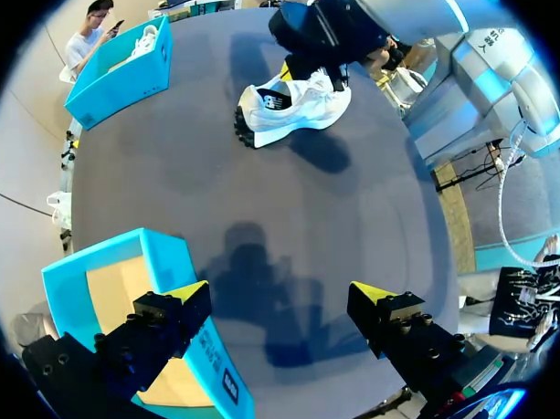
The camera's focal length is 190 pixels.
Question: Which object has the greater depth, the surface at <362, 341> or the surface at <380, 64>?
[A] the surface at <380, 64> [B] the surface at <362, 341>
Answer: A

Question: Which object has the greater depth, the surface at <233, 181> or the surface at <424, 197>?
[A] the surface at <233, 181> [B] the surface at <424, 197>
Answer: B

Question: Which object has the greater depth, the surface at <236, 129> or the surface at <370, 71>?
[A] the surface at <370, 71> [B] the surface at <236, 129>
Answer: A

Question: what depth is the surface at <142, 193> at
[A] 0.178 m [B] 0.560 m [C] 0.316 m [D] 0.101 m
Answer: C

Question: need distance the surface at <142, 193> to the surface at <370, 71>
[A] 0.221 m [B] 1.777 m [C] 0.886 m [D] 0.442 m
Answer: B

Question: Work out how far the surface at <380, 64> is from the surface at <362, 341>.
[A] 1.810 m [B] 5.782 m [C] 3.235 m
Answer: A

